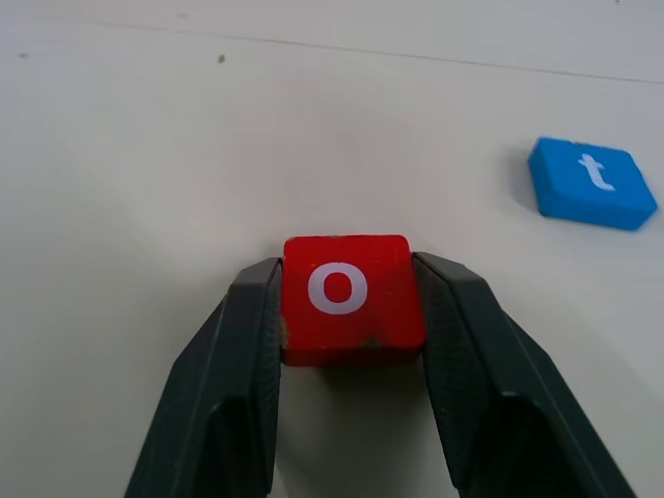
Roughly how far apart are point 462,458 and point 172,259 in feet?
0.292

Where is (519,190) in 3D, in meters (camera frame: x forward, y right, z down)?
(0.137, 0.065, -0.020)

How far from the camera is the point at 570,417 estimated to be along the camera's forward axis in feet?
0.189

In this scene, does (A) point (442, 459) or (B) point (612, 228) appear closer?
(A) point (442, 459)

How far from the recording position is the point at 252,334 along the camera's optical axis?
6.6 cm

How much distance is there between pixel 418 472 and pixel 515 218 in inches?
3.26

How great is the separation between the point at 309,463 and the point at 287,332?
1.04 inches

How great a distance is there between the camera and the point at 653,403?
0.090m

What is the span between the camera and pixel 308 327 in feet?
0.289

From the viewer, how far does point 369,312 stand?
90mm

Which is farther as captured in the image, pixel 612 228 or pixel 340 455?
pixel 612 228

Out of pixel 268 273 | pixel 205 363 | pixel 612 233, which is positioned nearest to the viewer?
pixel 205 363

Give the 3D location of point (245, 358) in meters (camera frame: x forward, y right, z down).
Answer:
(0.062, -0.012, 0.017)

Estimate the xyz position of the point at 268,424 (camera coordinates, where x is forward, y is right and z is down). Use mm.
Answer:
(68, -10, 29)

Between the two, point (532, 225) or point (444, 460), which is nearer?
point (444, 460)

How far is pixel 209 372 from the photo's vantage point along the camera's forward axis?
0.061 m

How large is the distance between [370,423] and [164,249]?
0.075m

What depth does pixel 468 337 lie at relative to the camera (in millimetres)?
65

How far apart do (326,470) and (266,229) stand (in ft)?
0.225

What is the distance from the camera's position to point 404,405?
90 mm

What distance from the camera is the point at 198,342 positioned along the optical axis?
0.224ft

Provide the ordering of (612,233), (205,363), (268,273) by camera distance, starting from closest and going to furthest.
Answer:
(205,363) → (268,273) → (612,233)
